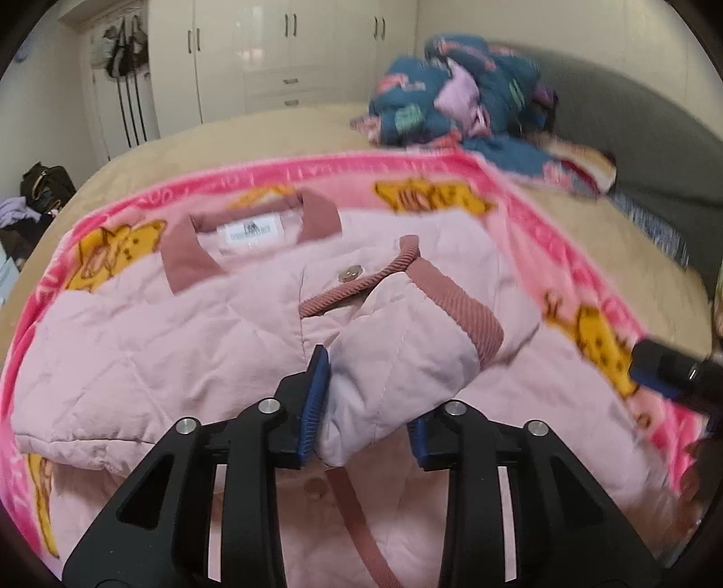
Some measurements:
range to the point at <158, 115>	152.5 cm
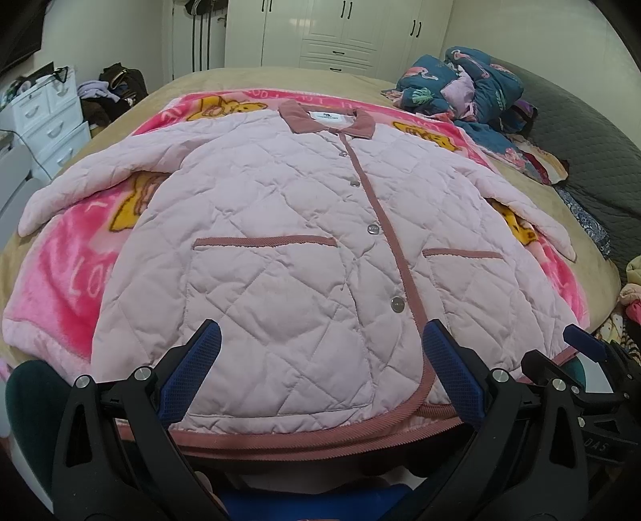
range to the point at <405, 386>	17.2 cm
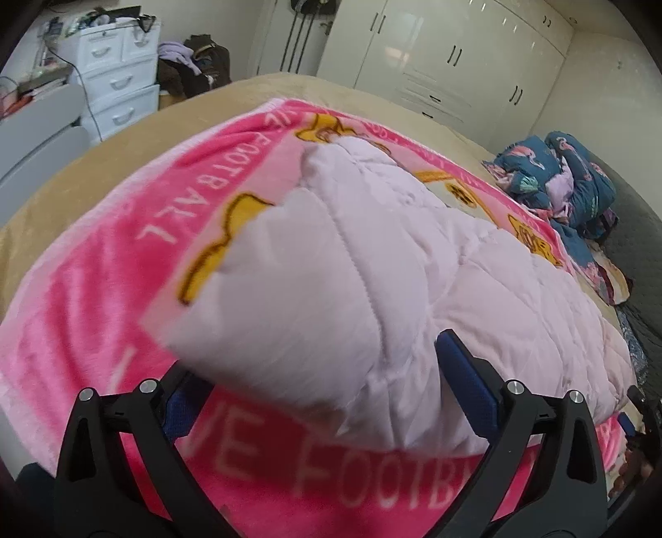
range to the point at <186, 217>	24.6 cm
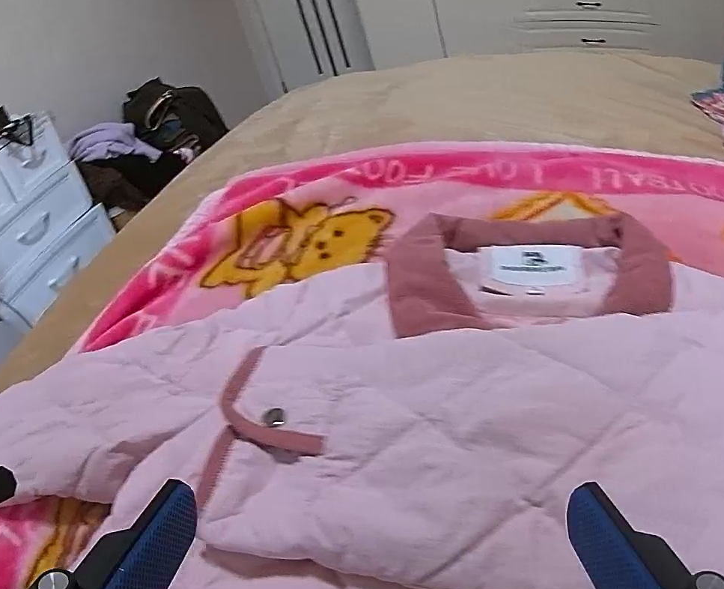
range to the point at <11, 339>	108.2 cm
